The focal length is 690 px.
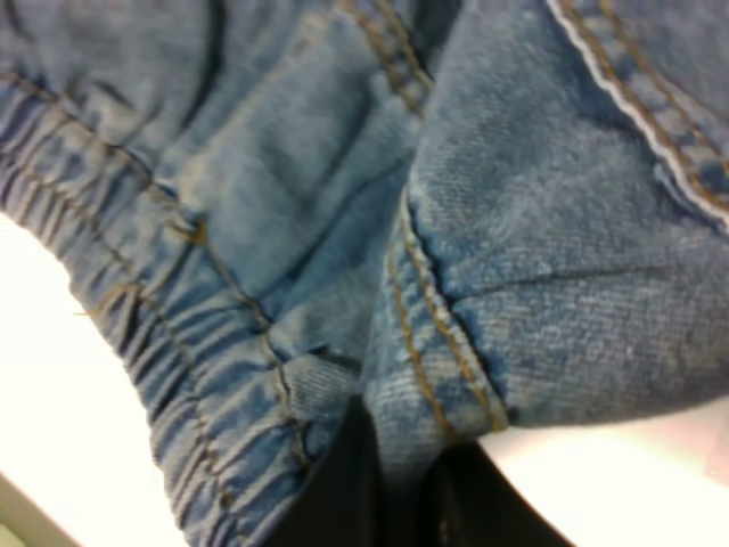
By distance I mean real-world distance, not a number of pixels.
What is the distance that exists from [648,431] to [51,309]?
18.9 centimetres

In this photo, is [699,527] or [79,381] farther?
[79,381]

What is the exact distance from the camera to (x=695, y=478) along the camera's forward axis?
18.5 centimetres

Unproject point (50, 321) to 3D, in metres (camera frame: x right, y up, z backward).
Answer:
(-0.105, -0.017, -0.235)

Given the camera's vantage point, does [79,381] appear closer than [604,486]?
No

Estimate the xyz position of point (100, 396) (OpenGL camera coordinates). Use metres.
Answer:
(-0.087, -0.041, -0.230)

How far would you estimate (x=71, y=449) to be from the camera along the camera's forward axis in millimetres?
233

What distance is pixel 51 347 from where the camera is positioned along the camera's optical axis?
0.235 meters

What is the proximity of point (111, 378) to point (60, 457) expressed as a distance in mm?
33

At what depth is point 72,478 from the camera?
233 mm

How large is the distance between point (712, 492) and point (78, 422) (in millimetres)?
193

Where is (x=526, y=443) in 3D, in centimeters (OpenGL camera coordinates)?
(4.6, -4.8, -19.6)

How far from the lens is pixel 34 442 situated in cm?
23.6

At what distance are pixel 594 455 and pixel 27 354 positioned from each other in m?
0.184

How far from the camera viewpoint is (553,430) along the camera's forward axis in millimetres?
194

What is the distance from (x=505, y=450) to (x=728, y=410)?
0.193ft

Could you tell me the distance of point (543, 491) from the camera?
0.195 m

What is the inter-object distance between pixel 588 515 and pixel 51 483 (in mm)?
172

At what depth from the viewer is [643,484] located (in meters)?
0.188

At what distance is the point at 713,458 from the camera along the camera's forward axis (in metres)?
0.184
